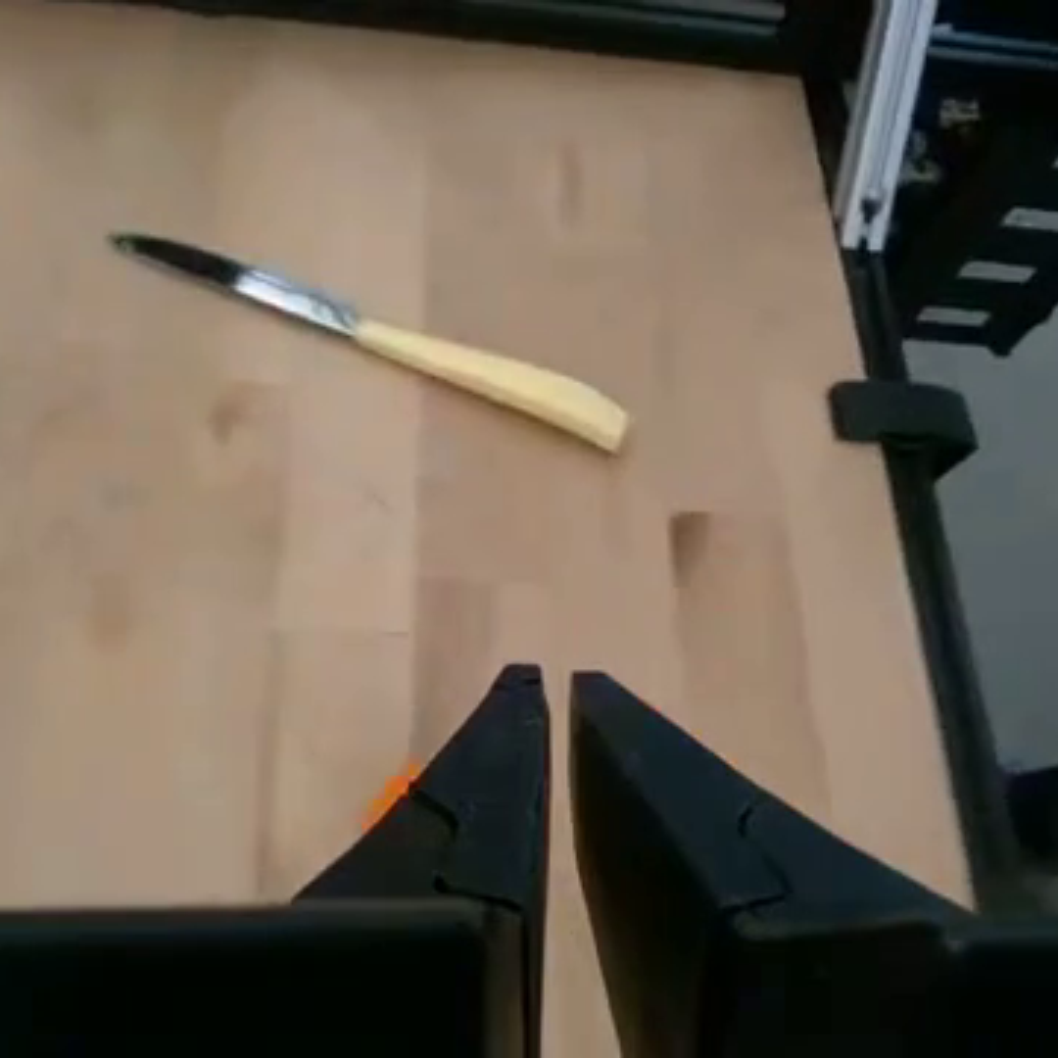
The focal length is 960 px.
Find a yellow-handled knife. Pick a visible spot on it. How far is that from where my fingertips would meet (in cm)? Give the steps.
Where the fingertips would meet: at (551, 705), depth ≈ 11.0 cm
Yellow-handled knife: at (524, 386), depth ≈ 35.6 cm
Ahead = object depth - fingertip depth = 35.6 - 11.0 = 24.6 cm
Right of the fingertips ≈ 1.3 cm
Down from the fingertips ≈ -7.6 cm
Straight-line distance = √(ahead² + right² + down²) = √(24.6² + 1.3² + (-7.6)²) = 25.8 cm
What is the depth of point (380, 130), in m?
0.42
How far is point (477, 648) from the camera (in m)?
0.32
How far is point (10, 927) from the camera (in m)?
0.04
